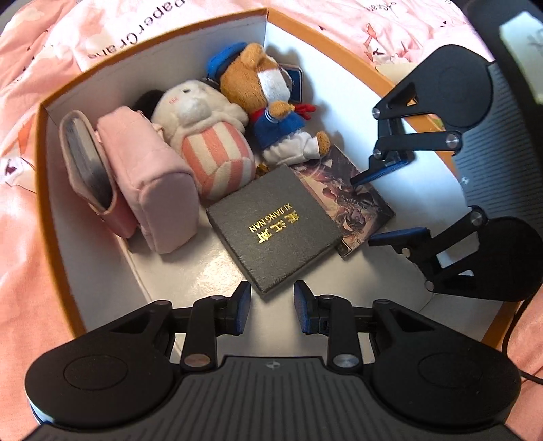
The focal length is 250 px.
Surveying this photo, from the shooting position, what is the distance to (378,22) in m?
0.326

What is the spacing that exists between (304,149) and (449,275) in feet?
0.480

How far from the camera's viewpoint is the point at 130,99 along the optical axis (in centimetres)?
17.2

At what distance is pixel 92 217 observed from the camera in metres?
0.153

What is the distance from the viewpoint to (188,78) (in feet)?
0.632

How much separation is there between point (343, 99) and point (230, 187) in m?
0.115

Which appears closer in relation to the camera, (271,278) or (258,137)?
(271,278)

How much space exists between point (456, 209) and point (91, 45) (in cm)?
49.1

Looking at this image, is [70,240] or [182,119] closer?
[70,240]

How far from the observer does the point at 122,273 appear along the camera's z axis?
16.4 cm

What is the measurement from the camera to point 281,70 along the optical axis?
184mm

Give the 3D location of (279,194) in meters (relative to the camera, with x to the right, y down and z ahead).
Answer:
(0.006, -0.025, 0.192)

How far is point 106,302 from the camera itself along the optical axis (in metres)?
0.113

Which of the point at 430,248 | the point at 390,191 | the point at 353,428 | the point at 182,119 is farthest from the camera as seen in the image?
the point at 390,191

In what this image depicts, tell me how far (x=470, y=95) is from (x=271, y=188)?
0.495 ft

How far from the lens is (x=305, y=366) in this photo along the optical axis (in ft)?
0.191

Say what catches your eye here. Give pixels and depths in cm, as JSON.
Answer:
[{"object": "black box", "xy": [275, 227], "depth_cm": 18.2}]

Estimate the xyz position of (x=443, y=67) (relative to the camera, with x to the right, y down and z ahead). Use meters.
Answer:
(0.087, -0.080, 0.086)
